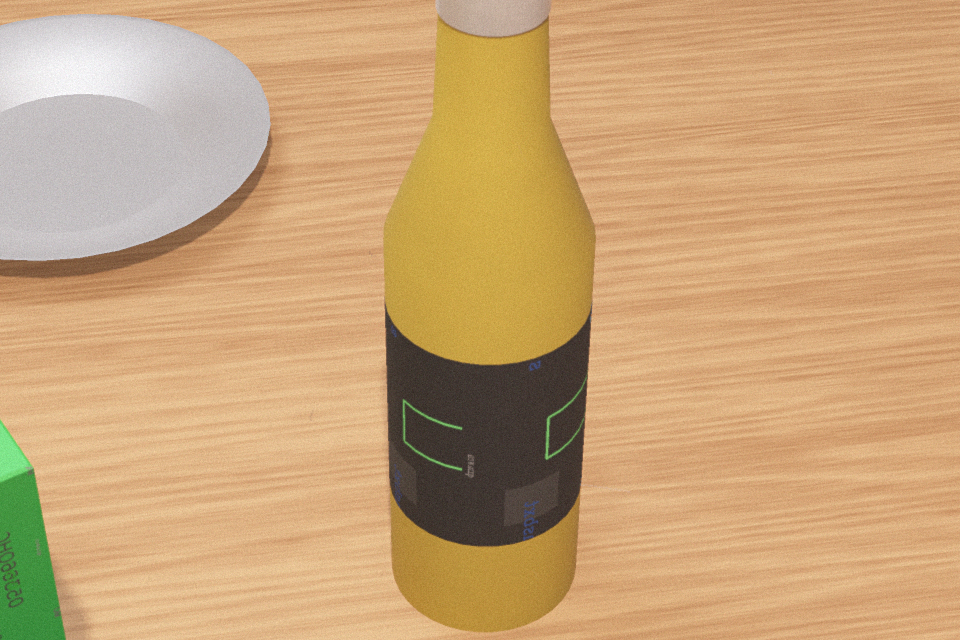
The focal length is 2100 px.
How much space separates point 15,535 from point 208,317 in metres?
0.27

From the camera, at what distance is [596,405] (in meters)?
0.74

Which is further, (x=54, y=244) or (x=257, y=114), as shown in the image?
(x=257, y=114)

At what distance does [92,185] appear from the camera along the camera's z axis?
821 mm

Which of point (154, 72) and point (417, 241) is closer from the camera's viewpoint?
point (417, 241)

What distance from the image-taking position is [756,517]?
0.70m

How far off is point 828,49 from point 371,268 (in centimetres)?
24.2

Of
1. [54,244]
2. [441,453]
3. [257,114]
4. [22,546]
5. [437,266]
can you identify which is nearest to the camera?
[22,546]

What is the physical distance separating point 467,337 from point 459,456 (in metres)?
0.05

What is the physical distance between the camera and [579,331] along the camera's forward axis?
1.952 feet

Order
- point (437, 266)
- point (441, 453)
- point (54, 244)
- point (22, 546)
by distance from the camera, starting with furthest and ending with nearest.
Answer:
point (54, 244)
point (441, 453)
point (437, 266)
point (22, 546)

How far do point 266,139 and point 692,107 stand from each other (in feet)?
0.59

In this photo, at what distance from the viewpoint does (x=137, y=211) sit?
80.9cm

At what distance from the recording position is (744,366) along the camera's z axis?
0.75 m

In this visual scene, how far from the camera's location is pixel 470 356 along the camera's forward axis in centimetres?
58.2

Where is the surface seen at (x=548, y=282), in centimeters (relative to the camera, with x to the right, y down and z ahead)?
(1.9, -1.0, 57.1)

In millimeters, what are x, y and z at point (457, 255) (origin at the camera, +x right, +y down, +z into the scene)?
(-6, -17, 565)

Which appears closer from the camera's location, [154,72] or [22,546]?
[22,546]

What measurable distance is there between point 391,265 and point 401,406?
5.1 centimetres

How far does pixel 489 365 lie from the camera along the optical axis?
1.915 ft

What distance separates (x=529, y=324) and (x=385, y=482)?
5.89 inches

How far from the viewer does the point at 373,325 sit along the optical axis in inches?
30.22

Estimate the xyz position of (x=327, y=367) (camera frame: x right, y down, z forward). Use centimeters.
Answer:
(-5.5, 1.7, 75.1)
